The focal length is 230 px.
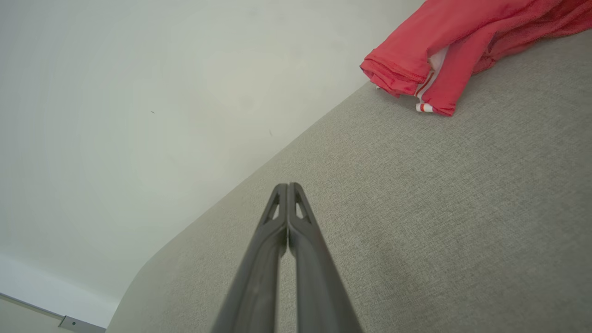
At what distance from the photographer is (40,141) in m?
0.590

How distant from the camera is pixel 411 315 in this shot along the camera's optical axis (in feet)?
0.488

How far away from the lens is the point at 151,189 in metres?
0.689

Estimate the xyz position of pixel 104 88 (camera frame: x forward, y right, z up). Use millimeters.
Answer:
(536, -465, 233)

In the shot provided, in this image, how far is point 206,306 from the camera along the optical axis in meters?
0.286

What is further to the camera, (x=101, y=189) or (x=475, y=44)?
(x=101, y=189)

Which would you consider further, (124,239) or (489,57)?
(124,239)

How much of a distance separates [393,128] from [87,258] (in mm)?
1114

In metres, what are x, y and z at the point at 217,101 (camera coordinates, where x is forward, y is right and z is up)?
(0.569, -0.196, 0.207)

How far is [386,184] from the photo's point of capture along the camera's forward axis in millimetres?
225

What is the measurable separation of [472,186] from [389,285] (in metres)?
0.100

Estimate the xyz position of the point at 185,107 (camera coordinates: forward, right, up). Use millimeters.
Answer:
(572, -280, 194)

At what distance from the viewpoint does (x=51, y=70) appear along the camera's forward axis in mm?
505

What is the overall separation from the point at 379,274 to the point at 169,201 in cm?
71.3

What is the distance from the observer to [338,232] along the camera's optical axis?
226 millimetres

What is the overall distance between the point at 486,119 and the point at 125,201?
34.77 inches

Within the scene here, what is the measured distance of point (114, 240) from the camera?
2.583 ft

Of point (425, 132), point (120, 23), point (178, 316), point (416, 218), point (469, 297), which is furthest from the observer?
point (120, 23)

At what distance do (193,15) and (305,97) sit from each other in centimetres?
29.9

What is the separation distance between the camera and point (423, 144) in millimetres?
227

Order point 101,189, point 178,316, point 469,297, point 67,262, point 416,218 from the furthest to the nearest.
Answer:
point 67,262
point 101,189
point 178,316
point 416,218
point 469,297

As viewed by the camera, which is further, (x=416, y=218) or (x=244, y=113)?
(x=244, y=113)

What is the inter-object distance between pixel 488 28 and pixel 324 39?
0.379 meters
